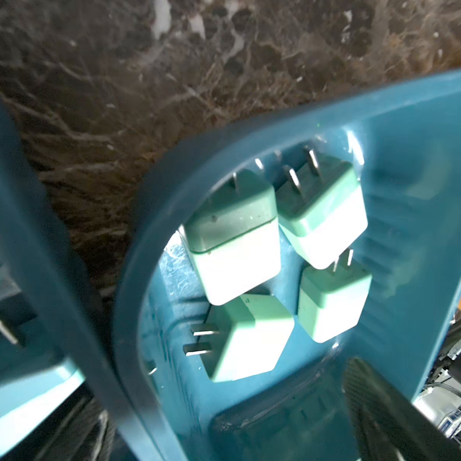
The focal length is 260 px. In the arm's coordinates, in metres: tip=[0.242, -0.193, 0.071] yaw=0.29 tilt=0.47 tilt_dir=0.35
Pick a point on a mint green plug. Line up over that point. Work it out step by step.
Mint green plug: at (245, 330)
Going straight down, the gripper lands at: (188, 288)
Offset right in the picture: about 0.021 m
Offset up in the picture: about -0.016 m
Picture right, in the arm's axes = (cos(yaw), sin(yaw)) = (cos(0.29), sin(0.29)) = (0.958, 0.286)
Picture up, in the arm's axes = (-sin(yaw), cos(yaw)) = (-0.286, 0.958)
Move = offset right * picture right + offset up * picture up = 0.021 * (0.958, 0.286) + (-0.016) * (-0.286, 0.958) = (0.025, -0.009) m
Goal = tip + move = (0.242, -0.193) + (0.025, -0.009) = (0.267, -0.202) m
Distance to move = sqrt(0.025^2 + (-0.009)^2) = 0.027 m
Lined up before moving (within 0.02 m)? 0.027 >= 0.02, so no
